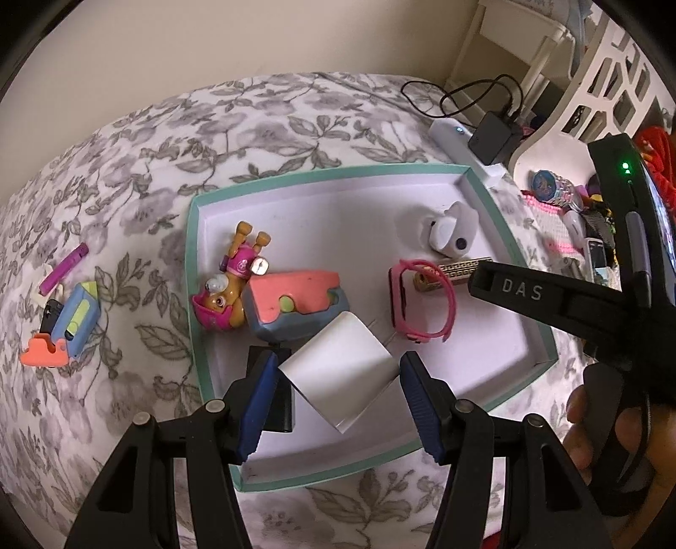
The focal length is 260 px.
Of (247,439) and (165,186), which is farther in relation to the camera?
(165,186)

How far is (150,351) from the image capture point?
17.1 cm

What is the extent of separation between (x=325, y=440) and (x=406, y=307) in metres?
0.12

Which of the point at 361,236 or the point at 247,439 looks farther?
the point at 361,236

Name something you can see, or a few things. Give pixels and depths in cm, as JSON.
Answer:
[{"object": "white box", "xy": [338, 372], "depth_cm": 10.8}, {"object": "teal-rimmed tray", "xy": [192, 270], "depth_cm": 17.5}]

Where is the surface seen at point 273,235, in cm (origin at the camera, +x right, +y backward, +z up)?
(-5.5, -21.6, 4.8)

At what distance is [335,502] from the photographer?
14.8 cm

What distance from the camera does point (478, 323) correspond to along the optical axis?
21.0 cm

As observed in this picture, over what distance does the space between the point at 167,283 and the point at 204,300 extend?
0.07 metres

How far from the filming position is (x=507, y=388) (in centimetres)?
18.4

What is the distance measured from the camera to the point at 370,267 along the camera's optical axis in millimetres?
216

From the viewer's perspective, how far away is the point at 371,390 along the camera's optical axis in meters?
0.11

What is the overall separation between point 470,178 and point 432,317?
17.3cm

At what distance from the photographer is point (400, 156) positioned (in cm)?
27.7

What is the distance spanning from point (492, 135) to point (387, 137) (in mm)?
134

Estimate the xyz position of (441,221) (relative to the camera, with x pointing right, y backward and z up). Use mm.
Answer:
(97, -222, 64)

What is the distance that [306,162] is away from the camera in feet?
0.83

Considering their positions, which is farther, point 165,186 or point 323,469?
point 165,186
